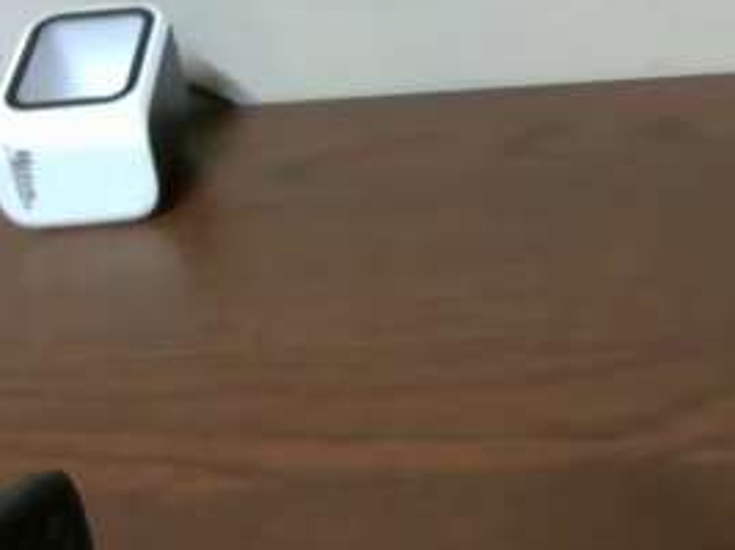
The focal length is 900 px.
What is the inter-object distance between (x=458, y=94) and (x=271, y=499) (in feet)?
1.128

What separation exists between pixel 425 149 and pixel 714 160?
169mm

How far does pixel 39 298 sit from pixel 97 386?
0.088 meters

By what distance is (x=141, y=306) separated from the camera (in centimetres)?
44.1

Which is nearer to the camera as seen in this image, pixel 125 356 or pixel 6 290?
pixel 125 356

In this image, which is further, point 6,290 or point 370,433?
point 6,290

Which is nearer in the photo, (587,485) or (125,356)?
(587,485)

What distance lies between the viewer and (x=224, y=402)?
1.224 ft

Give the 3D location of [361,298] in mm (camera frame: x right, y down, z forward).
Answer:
(-1, 10, 417)

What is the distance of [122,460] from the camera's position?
357 millimetres

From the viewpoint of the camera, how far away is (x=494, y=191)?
0.479 metres

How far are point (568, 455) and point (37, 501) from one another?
0.248 meters

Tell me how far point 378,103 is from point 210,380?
0.903ft

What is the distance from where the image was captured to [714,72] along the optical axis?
0.565 metres

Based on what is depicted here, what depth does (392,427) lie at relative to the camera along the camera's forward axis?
1.126ft

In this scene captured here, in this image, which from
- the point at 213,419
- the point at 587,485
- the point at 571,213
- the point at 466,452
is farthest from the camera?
the point at 571,213

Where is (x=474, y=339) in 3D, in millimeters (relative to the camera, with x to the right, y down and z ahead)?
(47, 27, 378)

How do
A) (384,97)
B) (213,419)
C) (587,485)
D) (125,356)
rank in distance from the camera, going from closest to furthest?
(587,485)
(213,419)
(125,356)
(384,97)

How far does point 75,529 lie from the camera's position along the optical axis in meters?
0.103

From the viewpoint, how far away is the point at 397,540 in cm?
30.0

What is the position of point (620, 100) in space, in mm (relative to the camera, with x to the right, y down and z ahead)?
(163, -112, 552)

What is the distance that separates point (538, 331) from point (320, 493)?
0.376ft

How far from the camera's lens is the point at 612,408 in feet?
1.081
